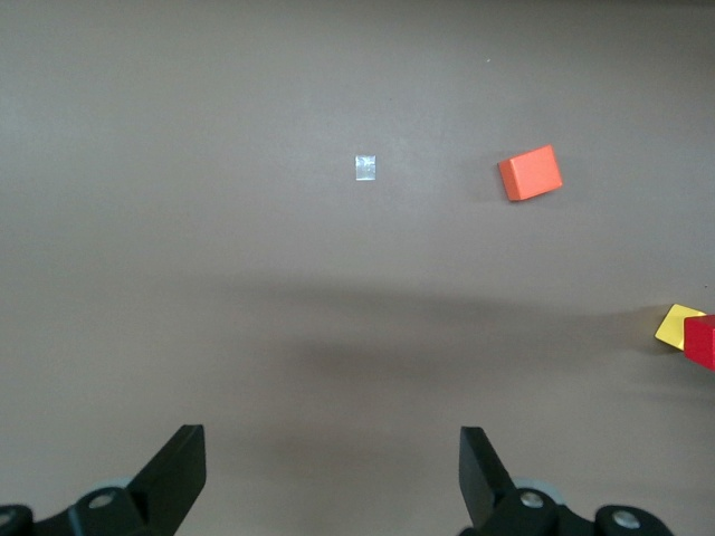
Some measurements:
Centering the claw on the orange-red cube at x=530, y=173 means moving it 7.9 inches right and 5.7 inches up.
